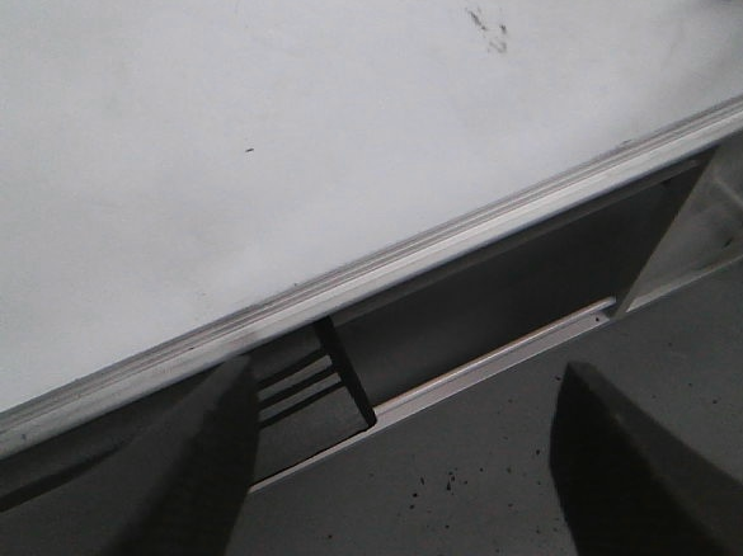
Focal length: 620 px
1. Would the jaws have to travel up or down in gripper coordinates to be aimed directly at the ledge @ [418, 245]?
down
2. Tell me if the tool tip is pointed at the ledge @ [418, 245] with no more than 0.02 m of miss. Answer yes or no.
no
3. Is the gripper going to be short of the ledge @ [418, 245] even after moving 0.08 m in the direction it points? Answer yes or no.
yes
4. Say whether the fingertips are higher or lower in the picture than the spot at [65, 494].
higher
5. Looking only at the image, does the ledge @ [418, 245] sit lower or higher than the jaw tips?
higher
